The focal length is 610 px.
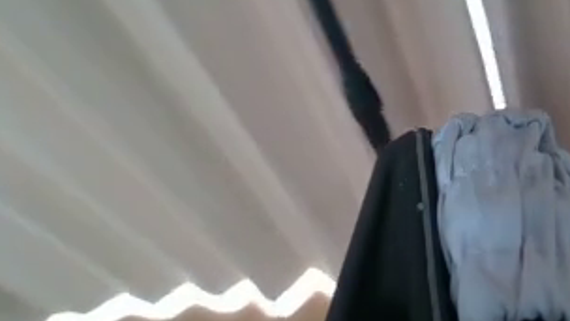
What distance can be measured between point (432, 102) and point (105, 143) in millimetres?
500

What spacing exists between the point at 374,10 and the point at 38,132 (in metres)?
0.533

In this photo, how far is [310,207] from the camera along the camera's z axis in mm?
1113

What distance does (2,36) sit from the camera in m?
0.821

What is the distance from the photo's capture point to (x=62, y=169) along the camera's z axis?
1.052m

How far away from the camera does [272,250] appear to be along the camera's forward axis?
1242 mm

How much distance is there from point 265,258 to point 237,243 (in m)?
0.078

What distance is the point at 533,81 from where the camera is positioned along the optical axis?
853mm

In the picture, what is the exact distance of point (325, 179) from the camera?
104.8cm

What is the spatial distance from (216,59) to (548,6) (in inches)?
17.41

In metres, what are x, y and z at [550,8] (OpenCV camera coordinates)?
(0.345, -0.200, 0.753)

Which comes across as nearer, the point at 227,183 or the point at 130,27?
the point at 130,27

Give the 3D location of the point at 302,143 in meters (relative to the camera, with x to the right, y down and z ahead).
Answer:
(0.031, -0.027, 0.977)

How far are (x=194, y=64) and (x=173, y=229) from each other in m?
0.454

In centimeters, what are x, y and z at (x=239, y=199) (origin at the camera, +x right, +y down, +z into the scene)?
(-7.7, 7.0, 110.7)

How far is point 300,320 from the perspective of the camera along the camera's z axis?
1.478m

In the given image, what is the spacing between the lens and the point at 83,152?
1008 millimetres

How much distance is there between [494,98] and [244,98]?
0.368 meters

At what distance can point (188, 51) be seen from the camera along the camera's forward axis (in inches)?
32.51
